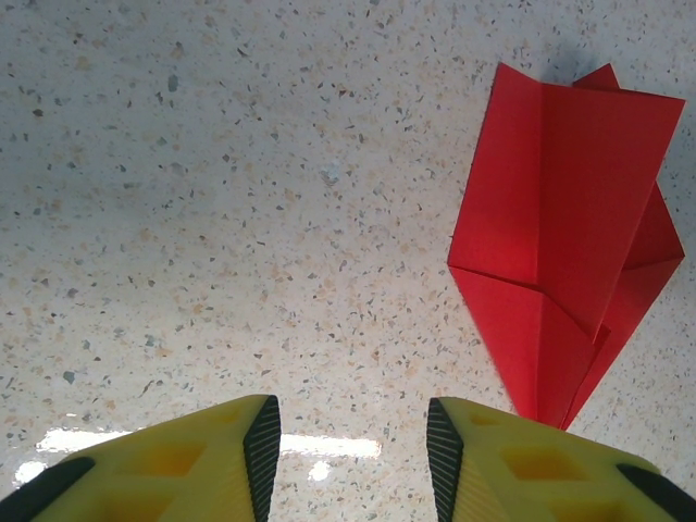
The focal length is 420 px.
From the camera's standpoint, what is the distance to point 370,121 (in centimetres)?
17.2

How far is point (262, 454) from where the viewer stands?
8.0 cm

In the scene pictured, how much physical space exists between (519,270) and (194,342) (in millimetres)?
154

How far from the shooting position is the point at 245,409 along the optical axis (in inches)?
3.16

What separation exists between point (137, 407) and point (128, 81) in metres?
0.113

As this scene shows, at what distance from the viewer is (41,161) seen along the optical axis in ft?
0.434

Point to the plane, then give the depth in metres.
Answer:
[564,218], 0.195 metres

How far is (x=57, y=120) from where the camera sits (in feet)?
0.434

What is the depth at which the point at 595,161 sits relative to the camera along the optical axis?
0.587 feet

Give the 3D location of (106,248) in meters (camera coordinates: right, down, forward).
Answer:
(-0.082, -0.004, 0.142)

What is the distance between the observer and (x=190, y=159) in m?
0.148

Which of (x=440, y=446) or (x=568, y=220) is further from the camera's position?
(x=568, y=220)

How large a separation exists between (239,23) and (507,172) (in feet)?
0.433

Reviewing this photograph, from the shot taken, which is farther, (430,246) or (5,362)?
(430,246)

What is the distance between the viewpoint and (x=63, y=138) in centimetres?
13.3

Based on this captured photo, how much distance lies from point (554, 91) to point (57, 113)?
0.662 ft

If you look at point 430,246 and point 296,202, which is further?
point 430,246

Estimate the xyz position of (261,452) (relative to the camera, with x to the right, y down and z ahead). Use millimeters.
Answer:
(-16, 36, 79)
